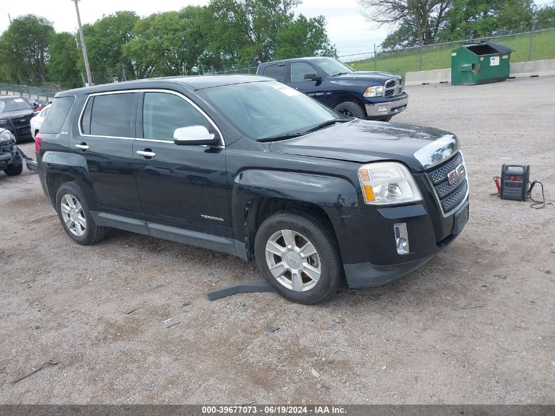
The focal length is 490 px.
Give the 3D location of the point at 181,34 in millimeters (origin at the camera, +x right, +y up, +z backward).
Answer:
(-11986, 21751, -61586)

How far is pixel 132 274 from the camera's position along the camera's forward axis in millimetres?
5073

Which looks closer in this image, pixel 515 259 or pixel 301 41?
pixel 515 259

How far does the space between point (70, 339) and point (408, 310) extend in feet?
8.83

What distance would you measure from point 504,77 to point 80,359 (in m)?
21.7

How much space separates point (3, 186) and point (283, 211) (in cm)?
819

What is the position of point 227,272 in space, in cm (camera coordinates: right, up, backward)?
(-50, -64, -489)

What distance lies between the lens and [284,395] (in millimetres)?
3057

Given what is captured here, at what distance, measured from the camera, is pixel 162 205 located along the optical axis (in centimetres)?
479

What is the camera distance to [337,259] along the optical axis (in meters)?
3.76

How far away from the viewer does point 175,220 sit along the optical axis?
4757 millimetres

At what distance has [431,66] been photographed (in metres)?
26.4

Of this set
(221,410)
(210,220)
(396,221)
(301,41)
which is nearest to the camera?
(221,410)

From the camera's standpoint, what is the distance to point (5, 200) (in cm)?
879

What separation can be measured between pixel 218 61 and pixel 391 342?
176 ft

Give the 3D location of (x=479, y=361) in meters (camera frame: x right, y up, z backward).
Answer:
(1.30, -0.99, -3.17)

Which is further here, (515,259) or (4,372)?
(515,259)

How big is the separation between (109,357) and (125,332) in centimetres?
35

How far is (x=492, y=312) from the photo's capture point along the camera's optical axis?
370 centimetres

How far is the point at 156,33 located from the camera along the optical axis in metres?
63.3

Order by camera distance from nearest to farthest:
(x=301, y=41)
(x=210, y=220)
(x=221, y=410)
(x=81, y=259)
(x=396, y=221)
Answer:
(x=221, y=410) < (x=396, y=221) < (x=210, y=220) < (x=81, y=259) < (x=301, y=41)

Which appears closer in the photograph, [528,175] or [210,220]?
[210,220]

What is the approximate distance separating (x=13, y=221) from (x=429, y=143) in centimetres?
624
